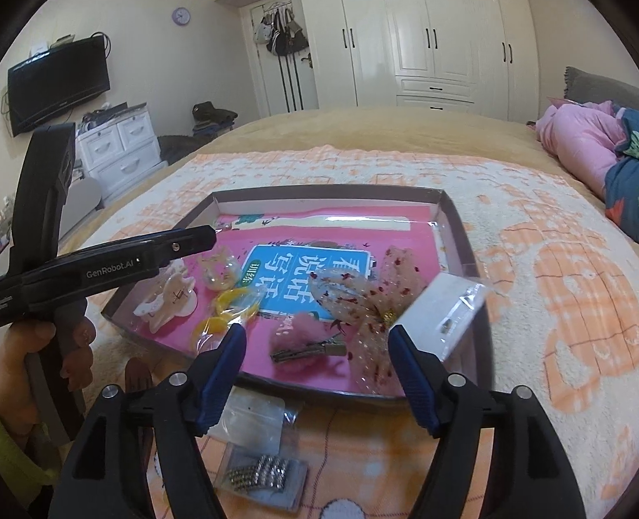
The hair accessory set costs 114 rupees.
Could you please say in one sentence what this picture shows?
A gripper is held over a bed where a tray with a pink base holds several hair accessories.

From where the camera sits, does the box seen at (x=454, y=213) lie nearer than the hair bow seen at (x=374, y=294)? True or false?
False

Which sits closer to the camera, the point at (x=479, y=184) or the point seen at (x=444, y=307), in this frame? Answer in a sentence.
Of the point seen at (x=444, y=307) and the point at (x=479, y=184), the one nearer the lens is the point seen at (x=444, y=307).

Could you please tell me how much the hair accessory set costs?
114 rupees

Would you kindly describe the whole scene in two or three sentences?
This is a bedroom seen from just above a bed with a white and orange patterned cover, where a grey-rimmed tray of hair accessories sits in front of a black gripper. A hand holds a black handle on the left, and someone in pink and blue clothing is partly visible on the right. White wardrobes, a wall-mounted television and a small white chest of drawers are in the background.

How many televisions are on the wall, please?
There is one television on the wall.

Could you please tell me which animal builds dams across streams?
The beaver

